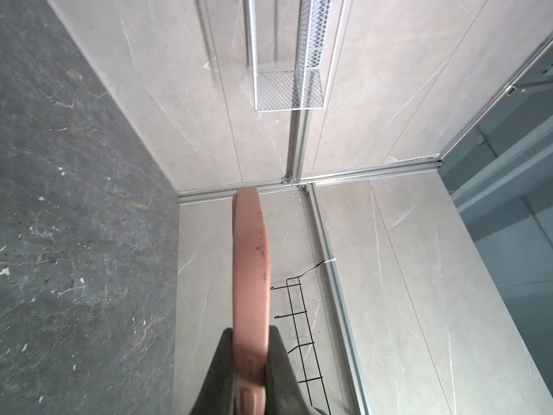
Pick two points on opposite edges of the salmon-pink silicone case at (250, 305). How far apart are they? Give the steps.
Real size ≈ 1.1 cm
Opposite edges: (233, 305), (269, 305)
Size in pixels = 269 - 233 = 36 px
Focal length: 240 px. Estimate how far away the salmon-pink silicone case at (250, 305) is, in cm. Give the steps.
Distance = focal length * real size / size in pixels = 240 * 1.1 / 36 = 7.3 cm
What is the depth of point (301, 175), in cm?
87.5
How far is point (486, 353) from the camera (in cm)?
64.0
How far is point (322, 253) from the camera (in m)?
0.77
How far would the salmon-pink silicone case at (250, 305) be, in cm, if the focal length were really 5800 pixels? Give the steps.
Distance = focal length * real size / size in pixels = 5800 * 1.1 / 36 = 177.2 cm
